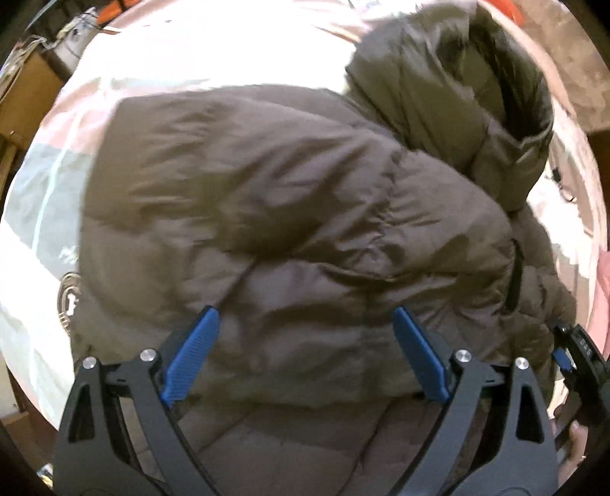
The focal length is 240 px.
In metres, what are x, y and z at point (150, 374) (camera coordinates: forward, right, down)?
(0.058, -0.052, 0.044)

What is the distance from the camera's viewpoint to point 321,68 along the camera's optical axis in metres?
0.195

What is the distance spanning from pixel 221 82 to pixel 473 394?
280mm

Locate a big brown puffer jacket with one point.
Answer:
(289, 213)

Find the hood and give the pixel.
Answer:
[469,99]

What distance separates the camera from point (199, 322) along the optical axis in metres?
0.089

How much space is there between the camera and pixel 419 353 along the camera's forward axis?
7.8cm

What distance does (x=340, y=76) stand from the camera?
19.6 cm

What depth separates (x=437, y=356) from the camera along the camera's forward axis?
70mm

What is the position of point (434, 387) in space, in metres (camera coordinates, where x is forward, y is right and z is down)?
(0.063, 0.046, 0.051)

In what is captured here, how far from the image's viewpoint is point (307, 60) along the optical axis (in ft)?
0.637

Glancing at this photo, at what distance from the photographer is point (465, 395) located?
4.8 centimetres

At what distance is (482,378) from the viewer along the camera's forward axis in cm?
5.2

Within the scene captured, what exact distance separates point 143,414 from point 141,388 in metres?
0.012
